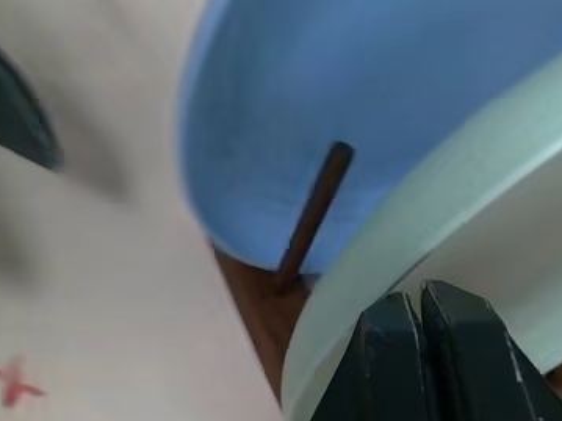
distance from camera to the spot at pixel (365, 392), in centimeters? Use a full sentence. From the viewpoint of this photo, the spot at pixel (365, 392) is 6.6 cm away.
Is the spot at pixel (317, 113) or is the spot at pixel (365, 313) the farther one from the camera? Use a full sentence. From the camera's viewpoint, the farther of the spot at pixel (317, 113) and the spot at pixel (365, 313) is the spot at pixel (317, 113).
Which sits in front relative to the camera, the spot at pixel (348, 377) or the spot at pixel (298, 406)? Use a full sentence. Of the spot at pixel (348, 377) and the spot at pixel (298, 406), the shallower in depth is the spot at pixel (348, 377).
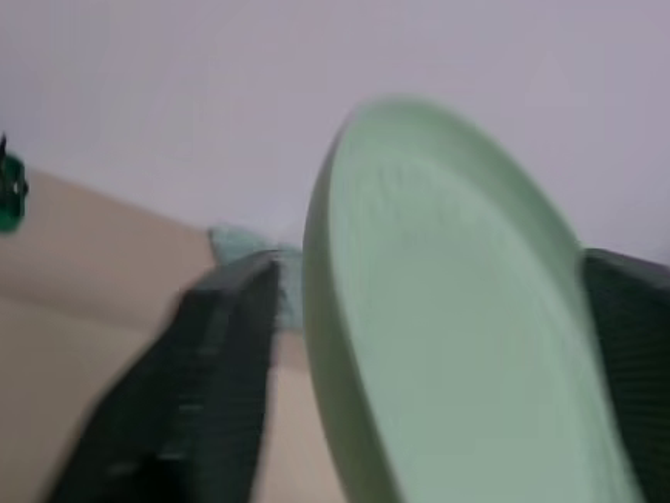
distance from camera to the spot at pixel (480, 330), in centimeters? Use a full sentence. From the viewpoint of this photo, the spot at pixel (480, 330) is 21.2 cm away.
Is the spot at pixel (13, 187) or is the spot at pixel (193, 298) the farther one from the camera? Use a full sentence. From the camera's viewpoint, the farther of the spot at pixel (13, 187) and the spot at pixel (193, 298) is the spot at pixel (13, 187).
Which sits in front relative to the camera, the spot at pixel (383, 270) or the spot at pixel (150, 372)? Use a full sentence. Of the spot at pixel (383, 270) and the spot at pixel (150, 372), the shallower in depth is the spot at pixel (150, 372).
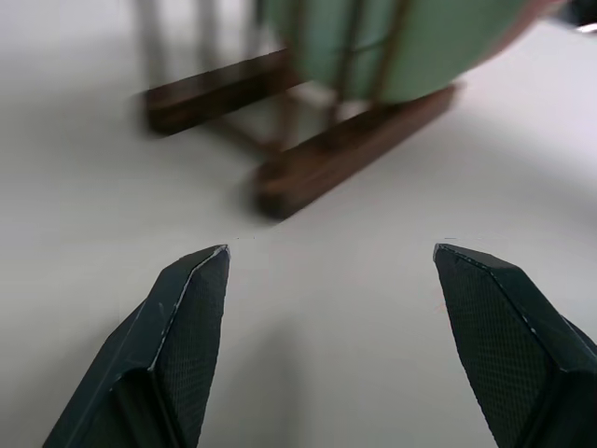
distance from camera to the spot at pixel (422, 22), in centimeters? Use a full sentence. From the viewpoint of this photo, the spot at pixel (422, 22) is 17.1 cm away.
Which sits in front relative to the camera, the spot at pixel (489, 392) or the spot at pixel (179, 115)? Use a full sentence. Of the spot at pixel (489, 392) and the spot at pixel (179, 115), the shallower in depth is the spot at pixel (489, 392).
